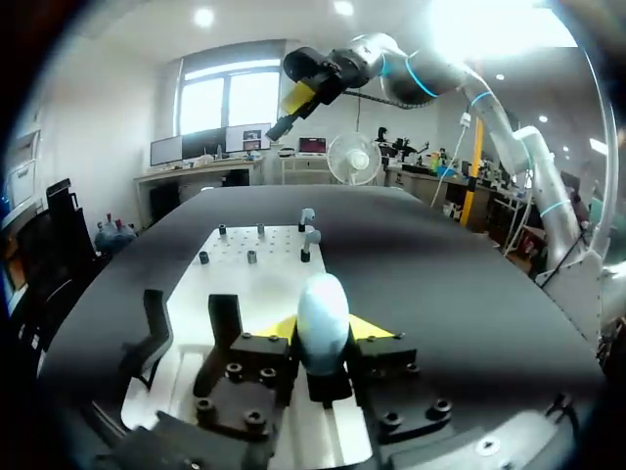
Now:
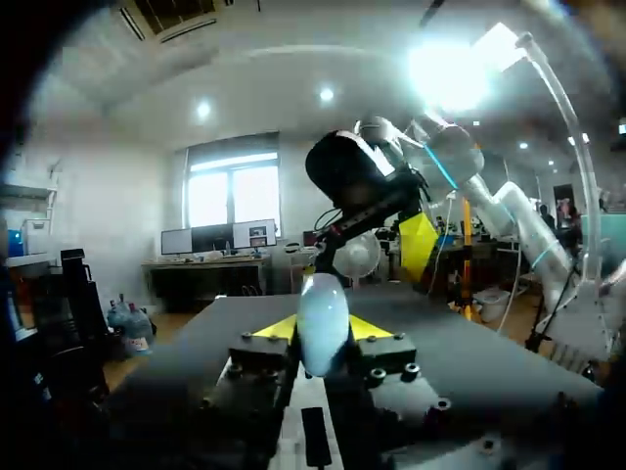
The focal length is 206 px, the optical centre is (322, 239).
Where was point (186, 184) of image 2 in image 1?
[179, 92]
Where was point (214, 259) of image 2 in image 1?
[204, 164]
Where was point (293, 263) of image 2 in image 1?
[287, 168]
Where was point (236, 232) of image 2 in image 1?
[229, 136]
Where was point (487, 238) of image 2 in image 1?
[488, 184]
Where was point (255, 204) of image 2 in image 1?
[252, 108]
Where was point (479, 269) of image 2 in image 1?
[475, 211]
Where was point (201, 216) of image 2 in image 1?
[193, 122]
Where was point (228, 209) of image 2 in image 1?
[222, 113]
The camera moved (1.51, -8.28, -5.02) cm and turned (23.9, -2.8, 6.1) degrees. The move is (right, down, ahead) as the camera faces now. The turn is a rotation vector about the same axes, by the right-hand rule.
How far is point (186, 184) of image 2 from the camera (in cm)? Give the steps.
Match in image 1: (179, 92)
Lens distortion: too large to triangulate
Depth by eye ≈ 267.5 cm
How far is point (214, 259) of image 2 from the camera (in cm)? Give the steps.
Match in image 1: (204, 164)
Lens distortion: too large to triangulate
Depth by eye ≈ 207.8 cm
